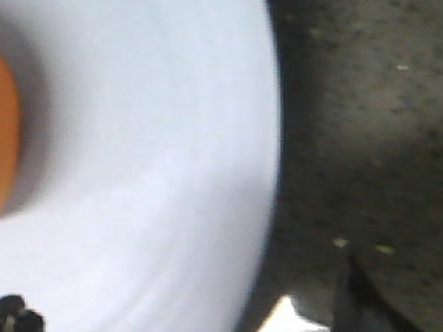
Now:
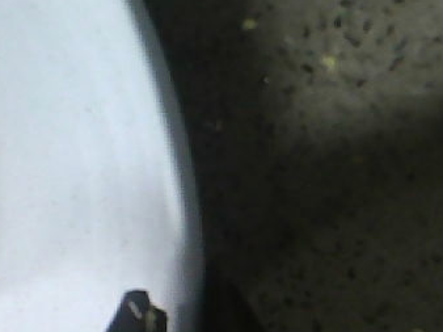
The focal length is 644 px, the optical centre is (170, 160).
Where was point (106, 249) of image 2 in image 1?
[147, 155]
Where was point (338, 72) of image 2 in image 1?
[325, 39]
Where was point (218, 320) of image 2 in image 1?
on the gripper
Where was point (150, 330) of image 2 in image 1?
on the gripper
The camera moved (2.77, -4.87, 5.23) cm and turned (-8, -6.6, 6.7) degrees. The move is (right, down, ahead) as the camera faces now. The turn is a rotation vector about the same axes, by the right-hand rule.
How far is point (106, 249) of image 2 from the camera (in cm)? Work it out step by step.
In image 1: (147, 155)
Lens distortion: small
Without the rotation = (147, 155) rotated by (8, 6.6, -6.7) degrees = (216, 63)
Disparity in y = 63 − 249 = -186 px
Pixels from centre = 63 − 160 = -97 px
Depth = (focal length × move down − pixels from centre × move ahead) ÷ disparity = (644 × (-4.87) − (-97) × 5.23) ÷ (-186) = (-3136.28 − (-507.31)) ÷ (-186) = -2628.97 ÷ (-186) = 14.1 cm
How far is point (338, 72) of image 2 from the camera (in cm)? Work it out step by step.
In image 1: (325, 39)
Lens distortion: small
Without the rotation = (325, 39) rotated by (8, 6.6, -6.7) degrees = (392, -87)
Disparity in y = -87 − 72 = -159 px
Pixels from centre = -87 − 160 = -247 px
Depth = (focal length × move down − pixels from centre × move ahead) ÷ disparity = (644 × (-4.87) − (-247) × 5.23) ÷ (-159) = (-3136.28 − (-1291.81)) ÷ (-159) = -1844.47 ÷ (-159) = 11.6 cm
